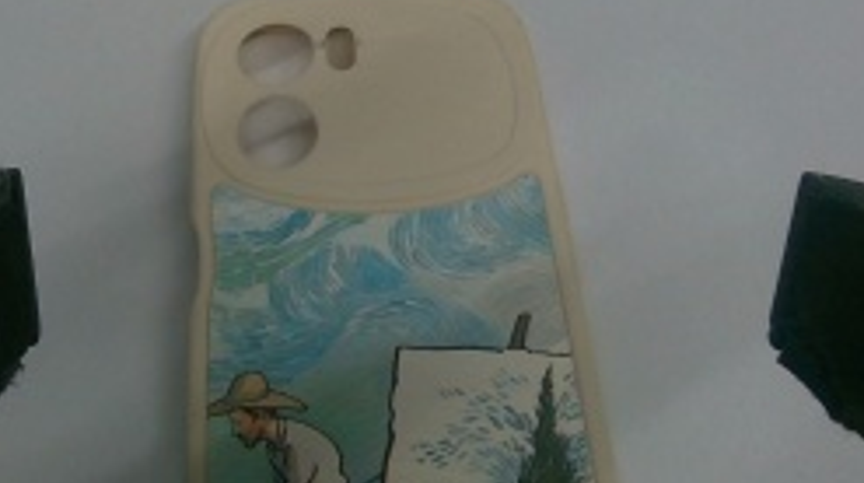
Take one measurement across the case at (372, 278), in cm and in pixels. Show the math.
Physical span ≈ 8.3 cm
Edge pixels: (197, 278), (578, 278)
Span in pixels = 578 - 197 = 381 px
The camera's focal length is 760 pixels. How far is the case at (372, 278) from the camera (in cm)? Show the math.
Distance from the camera = focal length · physical span / span in pixels = 760 · 8.3 / 381 = 16.6 cm
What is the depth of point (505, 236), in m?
0.170
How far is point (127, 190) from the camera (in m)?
0.186
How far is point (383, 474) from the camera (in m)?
0.147
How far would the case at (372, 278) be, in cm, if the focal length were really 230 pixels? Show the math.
Distance from the camera = focal length · physical span / span in pixels = 230 · 8.3 / 381 = 5.0 cm
